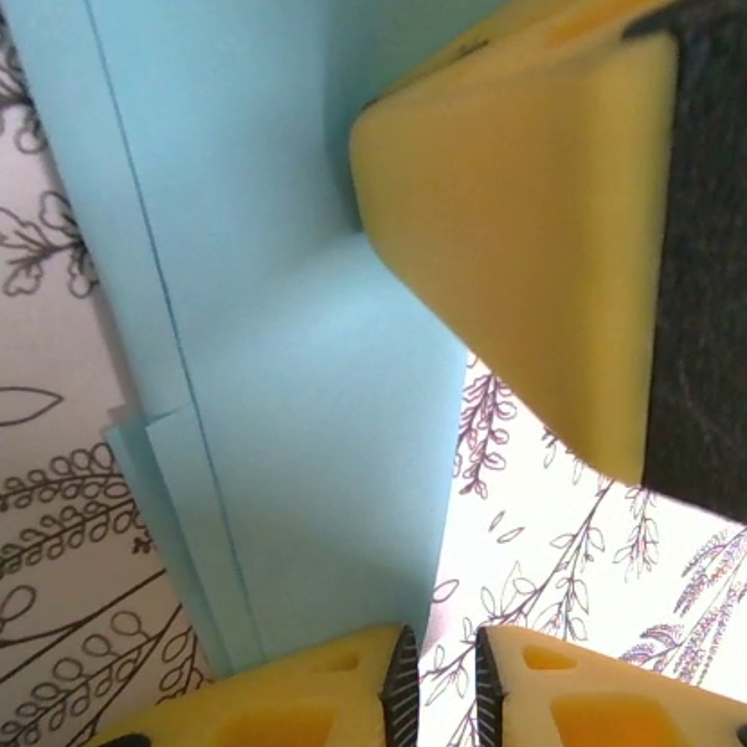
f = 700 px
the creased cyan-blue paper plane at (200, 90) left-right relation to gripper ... left
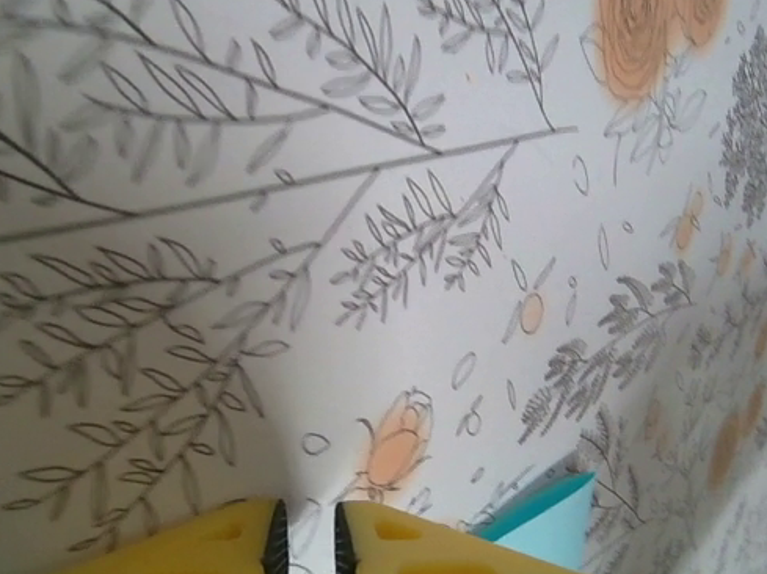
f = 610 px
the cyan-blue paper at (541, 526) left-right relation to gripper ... right
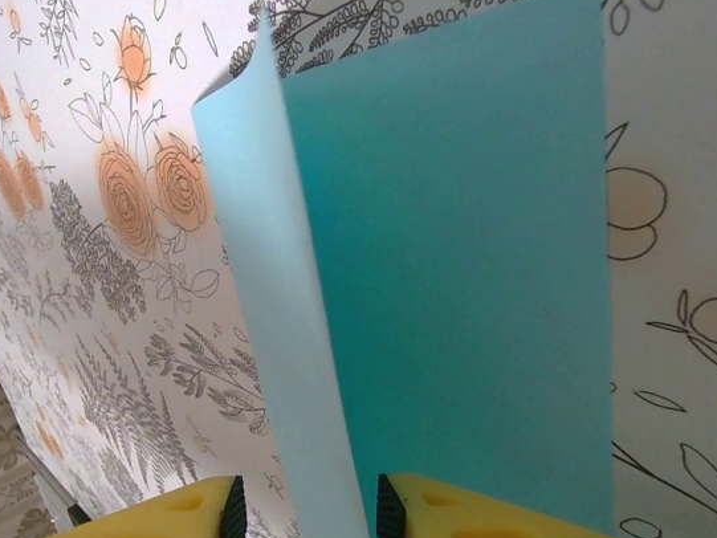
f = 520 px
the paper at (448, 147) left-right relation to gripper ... right
